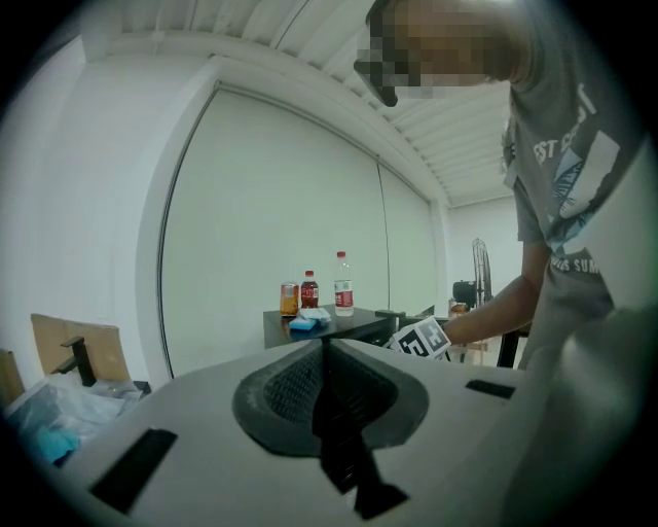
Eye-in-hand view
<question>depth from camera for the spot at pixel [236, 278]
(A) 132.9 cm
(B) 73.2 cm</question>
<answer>(B)</answer>
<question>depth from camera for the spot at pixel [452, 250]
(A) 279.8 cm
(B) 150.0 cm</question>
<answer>(A)</answer>
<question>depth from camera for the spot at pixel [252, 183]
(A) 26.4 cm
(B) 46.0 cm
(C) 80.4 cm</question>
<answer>(C)</answer>
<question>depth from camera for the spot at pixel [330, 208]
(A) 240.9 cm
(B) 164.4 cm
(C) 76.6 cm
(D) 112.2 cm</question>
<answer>(D)</answer>
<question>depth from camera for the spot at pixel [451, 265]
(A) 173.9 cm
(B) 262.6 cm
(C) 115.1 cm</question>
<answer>(B)</answer>
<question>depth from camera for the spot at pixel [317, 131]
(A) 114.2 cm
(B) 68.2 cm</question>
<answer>(A)</answer>
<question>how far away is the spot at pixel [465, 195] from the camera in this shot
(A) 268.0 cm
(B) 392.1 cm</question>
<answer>(A)</answer>
